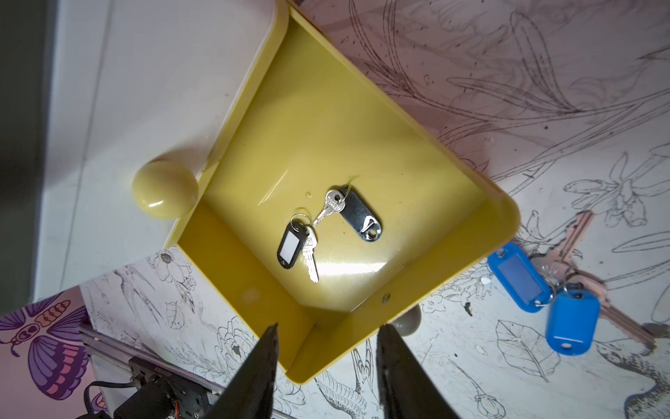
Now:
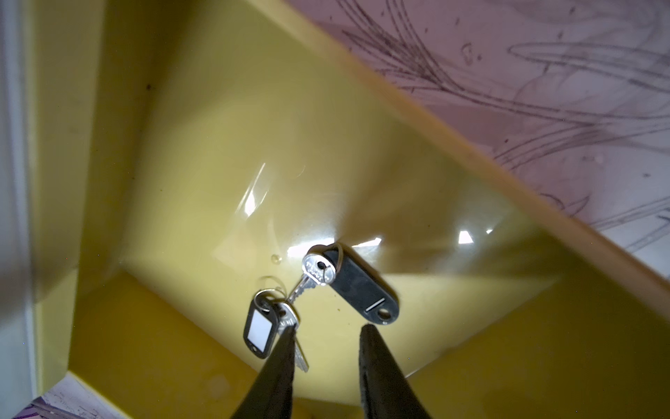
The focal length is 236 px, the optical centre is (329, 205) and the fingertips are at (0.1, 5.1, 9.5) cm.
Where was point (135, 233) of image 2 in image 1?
[220, 173]
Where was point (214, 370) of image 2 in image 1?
[250, 283]
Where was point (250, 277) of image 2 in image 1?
[289, 208]
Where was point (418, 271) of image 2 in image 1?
[395, 204]
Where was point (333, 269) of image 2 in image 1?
[344, 201]
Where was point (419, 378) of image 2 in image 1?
[391, 286]
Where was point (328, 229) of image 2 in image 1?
[343, 175]
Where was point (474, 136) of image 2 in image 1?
[429, 123]
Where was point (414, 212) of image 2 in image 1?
[394, 165]
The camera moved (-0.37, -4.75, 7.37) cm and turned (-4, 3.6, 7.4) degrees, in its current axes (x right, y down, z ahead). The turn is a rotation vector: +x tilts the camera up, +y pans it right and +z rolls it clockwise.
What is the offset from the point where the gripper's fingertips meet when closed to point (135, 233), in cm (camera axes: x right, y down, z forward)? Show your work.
Match in image 1: (220, 173)
Lens distortion: small, but non-square pixels can throw off triangulation
Depth ≈ 15.3 cm
Right of the camera = (x − centre x) × depth / focal length = (135 − 329) × 15.3 / 236 = -12.6 cm
Down from the camera = (y − centre y) × depth / focal length = (233 − 205) × 15.3 / 236 = 1.8 cm
Offset = (right, down, depth) − fingertips = (-12.6, 1.8, 15.3) − (0.1, 5.1, 9.5) = (-12.7, -3.3, 5.8) cm
Between the fingers? no
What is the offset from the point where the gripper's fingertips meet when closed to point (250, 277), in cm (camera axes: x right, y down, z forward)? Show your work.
Match in image 1: (289, 208)
Lens distortion: small
Without the rotation = (289, 208) rotated by (4, -3.6, -7.4) degrees = (273, 198)
Shift in y = 198 − 277 = -79 px
Pixels from centre = 198 − 205 = -7 px
Depth = (focal length × move down − pixels from centre × move ahead) / shift = (236 × (-4.75) − (-7) × 7.37) / (-79) = (-1121 − (-51.59)) / (-79) = -1069.41 / (-79) = 13.5 cm
Right of the camera ≈ -4.5 cm
Down from the camera ≈ 3.8 cm
Offset = (right, down, depth) − fingertips = (-4.5, 3.8, 13.5) − (0.1, 5.1, 9.5) = (-4.6, -1.3, 4.0) cm
Between the fingers? no
